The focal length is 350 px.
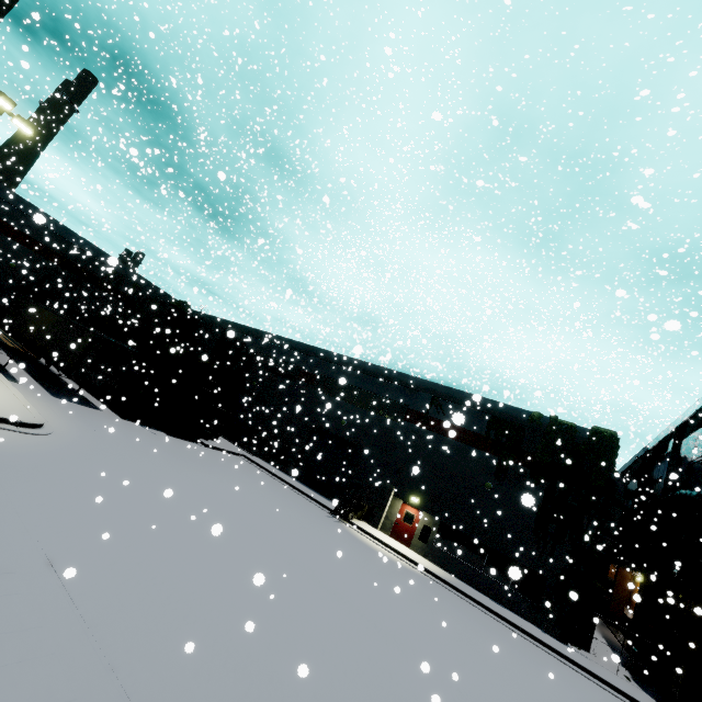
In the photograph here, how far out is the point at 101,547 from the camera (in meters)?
7.85

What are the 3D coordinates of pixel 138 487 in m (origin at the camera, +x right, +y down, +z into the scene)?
(-7.37, 4.74, 12.20)

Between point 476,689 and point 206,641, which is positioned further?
point 476,689

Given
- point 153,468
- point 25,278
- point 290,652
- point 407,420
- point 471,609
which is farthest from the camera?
point 25,278

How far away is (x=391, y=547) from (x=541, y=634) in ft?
26.4

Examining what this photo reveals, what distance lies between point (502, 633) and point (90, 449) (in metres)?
18.9

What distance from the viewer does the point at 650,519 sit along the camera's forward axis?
25828 millimetres

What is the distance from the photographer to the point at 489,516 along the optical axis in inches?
832

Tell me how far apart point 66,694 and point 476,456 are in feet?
72.1

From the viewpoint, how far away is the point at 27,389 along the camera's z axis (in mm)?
17875

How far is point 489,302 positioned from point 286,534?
42.8ft

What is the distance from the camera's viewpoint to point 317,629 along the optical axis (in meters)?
8.74

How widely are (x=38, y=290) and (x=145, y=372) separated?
58.6ft

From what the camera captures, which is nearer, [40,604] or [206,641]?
[40,604]

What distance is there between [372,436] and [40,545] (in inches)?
838

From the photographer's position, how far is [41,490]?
901 cm

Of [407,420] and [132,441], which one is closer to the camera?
[132,441]

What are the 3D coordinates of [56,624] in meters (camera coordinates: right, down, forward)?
(-4.54, 4.22, 5.41)

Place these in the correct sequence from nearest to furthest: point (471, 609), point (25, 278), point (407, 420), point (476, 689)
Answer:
1. point (476, 689)
2. point (471, 609)
3. point (407, 420)
4. point (25, 278)

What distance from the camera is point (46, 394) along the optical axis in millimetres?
18750

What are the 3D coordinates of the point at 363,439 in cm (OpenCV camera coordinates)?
(96, 674, 2680)

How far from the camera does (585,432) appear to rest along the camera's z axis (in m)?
20.7

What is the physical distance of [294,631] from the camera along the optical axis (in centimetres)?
820
